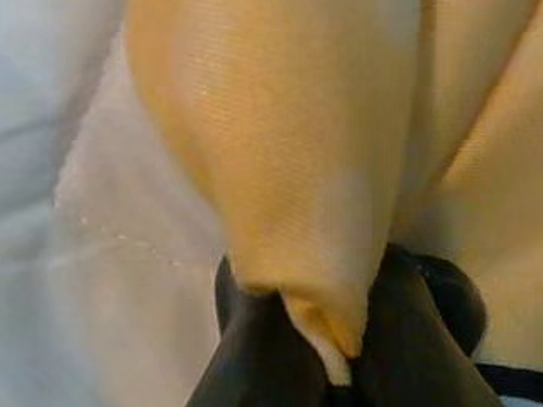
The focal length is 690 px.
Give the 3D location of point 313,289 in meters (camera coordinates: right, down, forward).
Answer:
(0.004, 0.008, 0.066)

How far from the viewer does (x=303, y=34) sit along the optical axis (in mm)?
69

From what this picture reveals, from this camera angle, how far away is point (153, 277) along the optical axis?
0.339 feet

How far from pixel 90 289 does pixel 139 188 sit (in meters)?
0.018

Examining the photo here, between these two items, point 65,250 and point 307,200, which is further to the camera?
point 65,250

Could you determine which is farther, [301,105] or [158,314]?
[158,314]

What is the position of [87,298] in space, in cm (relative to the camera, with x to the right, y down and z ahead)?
(-2.8, 1.4, 10.3)

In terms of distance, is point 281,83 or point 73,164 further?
point 73,164

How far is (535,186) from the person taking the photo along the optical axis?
92mm

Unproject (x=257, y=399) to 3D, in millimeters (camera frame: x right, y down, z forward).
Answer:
(-1, 18, 61)

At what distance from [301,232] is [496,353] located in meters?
0.042

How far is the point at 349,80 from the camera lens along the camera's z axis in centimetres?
7.0

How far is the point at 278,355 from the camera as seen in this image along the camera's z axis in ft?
0.210

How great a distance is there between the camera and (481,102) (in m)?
0.092

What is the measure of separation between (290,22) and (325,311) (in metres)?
0.029

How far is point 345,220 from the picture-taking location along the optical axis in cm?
6.7

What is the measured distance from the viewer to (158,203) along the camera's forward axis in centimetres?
9.8

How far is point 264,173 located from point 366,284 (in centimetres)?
1.5

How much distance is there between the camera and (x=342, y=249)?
0.218 feet

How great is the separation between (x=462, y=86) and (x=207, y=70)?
38 mm
